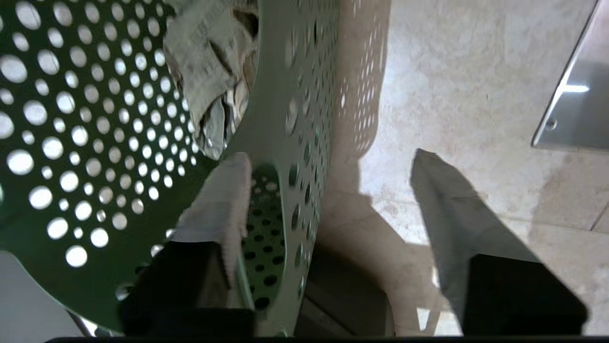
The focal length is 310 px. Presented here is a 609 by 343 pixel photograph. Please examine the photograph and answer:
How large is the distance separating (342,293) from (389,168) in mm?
210

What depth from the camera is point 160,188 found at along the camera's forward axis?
444mm

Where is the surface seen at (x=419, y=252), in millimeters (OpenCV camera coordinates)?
(208, 147, 562)

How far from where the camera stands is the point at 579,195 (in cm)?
42.2

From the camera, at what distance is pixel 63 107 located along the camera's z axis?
0.303 meters

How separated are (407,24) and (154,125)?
1.161 feet

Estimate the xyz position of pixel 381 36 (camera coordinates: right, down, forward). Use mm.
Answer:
(96, -174, 391)

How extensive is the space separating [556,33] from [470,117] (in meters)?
0.123

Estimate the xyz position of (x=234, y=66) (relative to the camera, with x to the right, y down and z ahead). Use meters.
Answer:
(-0.086, -0.126, 0.366)

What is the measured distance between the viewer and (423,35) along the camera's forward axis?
0.372 metres

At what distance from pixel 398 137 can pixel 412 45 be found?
130mm

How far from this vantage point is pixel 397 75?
16.16 inches

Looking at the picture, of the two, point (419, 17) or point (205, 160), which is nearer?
point (419, 17)

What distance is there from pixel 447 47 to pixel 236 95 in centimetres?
27.2

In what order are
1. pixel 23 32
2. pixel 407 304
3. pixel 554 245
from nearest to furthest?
pixel 23 32 < pixel 554 245 < pixel 407 304

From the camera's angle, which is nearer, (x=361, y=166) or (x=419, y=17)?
(x=419, y=17)

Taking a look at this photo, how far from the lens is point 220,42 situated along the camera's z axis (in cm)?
36.1

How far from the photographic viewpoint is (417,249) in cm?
56.0

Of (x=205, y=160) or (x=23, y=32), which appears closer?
(x=23, y=32)

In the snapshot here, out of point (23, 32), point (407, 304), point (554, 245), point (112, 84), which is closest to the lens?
point (23, 32)

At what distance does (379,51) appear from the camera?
0.401 metres

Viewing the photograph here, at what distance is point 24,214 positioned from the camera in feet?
0.953

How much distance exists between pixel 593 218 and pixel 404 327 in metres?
0.408
